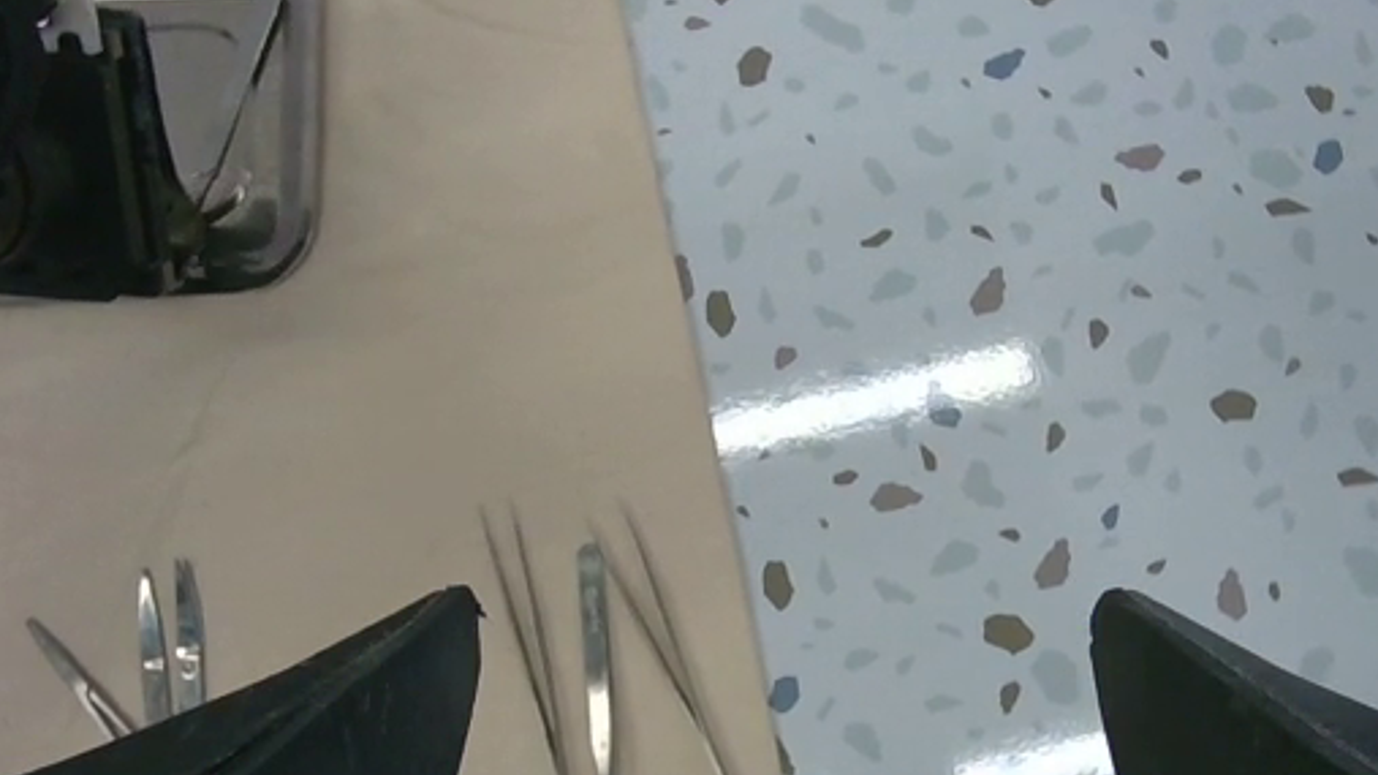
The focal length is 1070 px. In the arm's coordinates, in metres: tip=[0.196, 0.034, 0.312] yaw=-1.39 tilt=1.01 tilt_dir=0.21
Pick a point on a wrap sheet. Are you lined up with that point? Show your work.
Wrap sheet: pixel (479, 338)
Going straight down, the gripper lands at: (831, 630)
Error right in the picture ≈ -0.150 m
Error up in the picture ≈ 0.125 m
Picture right, in the arm's axes = (cos(yaw), sin(yaw)) = (cos(-1.39), sin(-1.39)) = (0.180, -0.984)
Picture up, in the arm's axes = (-sin(yaw), cos(yaw)) = (0.984, 0.180)
Move = error right * picture right + error up * picture up = -0.150 * (0.180, -0.984) + 0.125 * (0.984, 0.180) = (0.096, 0.170) m
New position = tip + move = (0.196, 0.034) + (0.096, 0.170) = (0.292, 0.204) m
Distance to move = sqrt(0.096^2 + 0.170^2) = 0.195 m
Lined up (within 0.02 m)? 0.195 >= 0.02, so no
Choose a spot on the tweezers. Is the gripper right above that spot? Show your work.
Tweezers: pixel (534, 637)
Going straight down, the gripper lands at: (831, 630)
Error right in the picture ≈ -0.125 m
Error up in the picture ≈ -0.003 m
Picture right, in the arm's axes = (cos(yaw), sin(yaw)) = (cos(-1.39), sin(-1.39)) = (0.180, -0.984)
Picture up, in the arm's axes = (-sin(yaw), cos(yaw)) = (0.984, 0.180)
Move = error right * picture right + error up * picture up = -0.125 * (0.180, -0.984) + (-0.003) * (0.984, 0.180) = (-0.025, 0.122) m
New position = tip + move = (0.196, 0.034) + (-0.025, 0.122) = (0.171, 0.156) m
Distance to move = sqrt((-0.025)^2 + 0.122^2) = 0.125 m
Lined up (within 0.02 m)? 0.125 >= 0.02, so no
